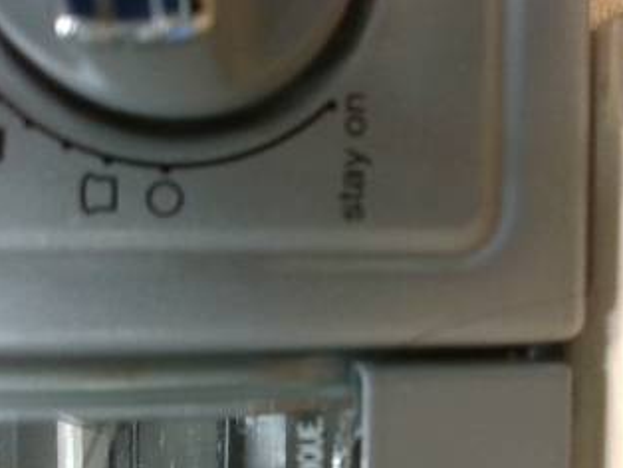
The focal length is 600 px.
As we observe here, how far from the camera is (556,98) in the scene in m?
0.062

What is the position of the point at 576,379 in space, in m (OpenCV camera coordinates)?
(0.030, 0.016, 0.068)

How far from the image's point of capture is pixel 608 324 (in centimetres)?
6.6

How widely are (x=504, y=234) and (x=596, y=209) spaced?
1.3cm

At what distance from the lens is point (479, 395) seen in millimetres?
63

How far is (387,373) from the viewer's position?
0.200 ft

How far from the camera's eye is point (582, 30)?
0.063 metres

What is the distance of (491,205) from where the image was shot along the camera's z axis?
2.41 inches

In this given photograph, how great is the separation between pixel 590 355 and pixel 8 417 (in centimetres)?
6.1

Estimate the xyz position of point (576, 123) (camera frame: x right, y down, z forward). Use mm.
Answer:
(28, -11, 63)

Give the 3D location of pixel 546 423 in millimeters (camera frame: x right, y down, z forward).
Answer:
(25, 20, 64)

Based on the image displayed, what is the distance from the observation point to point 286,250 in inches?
2.31

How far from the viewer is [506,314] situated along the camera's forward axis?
0.062 m

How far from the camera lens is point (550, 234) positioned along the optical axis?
0.062 meters
